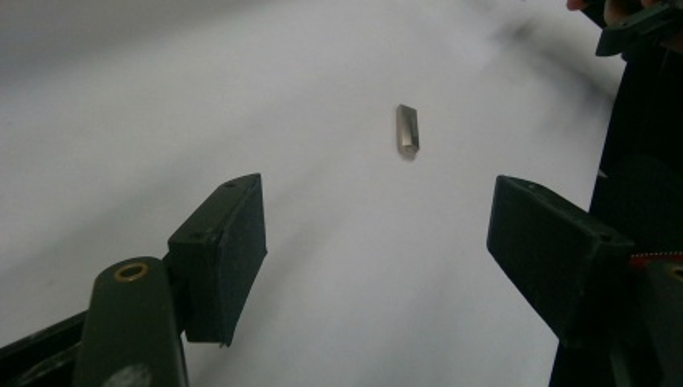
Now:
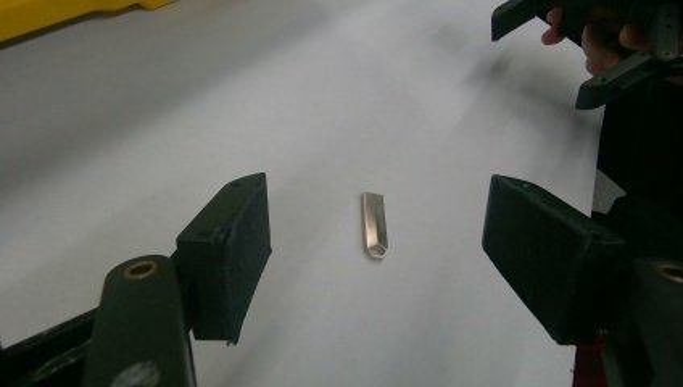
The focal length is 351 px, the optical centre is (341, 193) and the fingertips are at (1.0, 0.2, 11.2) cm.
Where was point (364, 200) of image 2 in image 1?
[399, 112]
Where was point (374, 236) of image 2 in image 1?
[408, 140]
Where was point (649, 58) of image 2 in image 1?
[668, 7]
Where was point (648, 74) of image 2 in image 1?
[665, 23]
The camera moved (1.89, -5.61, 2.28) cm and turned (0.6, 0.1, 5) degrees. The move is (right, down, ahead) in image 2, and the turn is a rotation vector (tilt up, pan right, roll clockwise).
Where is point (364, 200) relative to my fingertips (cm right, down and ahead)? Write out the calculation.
In image 1: (399, 112)
Lens distortion: small
Corrected for the turn = (399, 112) rotated by (-0.6, -0.1, -5) degrees = (391, 111)
Disparity in y = 111 - 200 = -89 px
Pixels from centre = 111 - 193 = -82 px
Depth = (focal length * move down - pixels from centre * move ahead) / disparity = (351 * (-5.61) - (-82) * 2.28) / (-89) = (-1969.11 - (-186.96)) / (-89) = -1782.15 / (-89) = 20.0 cm
Right of the camera = (x - centre x) * depth / focal length = (364 - 341) * 20.0 / 351 = 1.3 cm
Down from the camera = (y - centre y) * depth / focal length = (200 - 193) * 20.0 / 351 = 0.4 cm
From the fingertips = (right, down, depth) - fingertips = (1.3, 0.4, 20.0) - (1.0, 0.2, 11.2) = (0.3, 0.2, 8.8) cm
Would the fingertips close on that exact spot? no
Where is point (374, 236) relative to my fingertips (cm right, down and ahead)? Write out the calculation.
In image 1: (408, 140)
Lens distortion: small
Corrected for the turn = (408, 140) rotated by (-0.6, -0.1, -5) degrees = (403, 138)
Disparity in y = 138 - 236 = -98 px
Pixels from centre = 138 - 193 = -55 px
Depth = (focal length * move down - pixels from centre * move ahead) / disparity = (351 * (-5.61) - (-55) * 2.28) / (-98) = (-1969.11 - (-125.4)) / (-98) = -1843.71 / (-98) = 18.8 cm
Right of the camera = (x - centre x) * depth / focal length = (374 - 341) * 18.8 / 351 = 1.8 cm
Down from the camera = (y - centre y) * depth / focal length = (236 - 193) * 18.8 / 351 = 2.3 cm
From the fingertips = (right, down, depth) - fingertips = (1.8, 2.3, 18.8) - (1.0, 0.2, 11.2) = (0.8, 2.1, 7.6) cm
Would the fingertips close on that exact spot? no
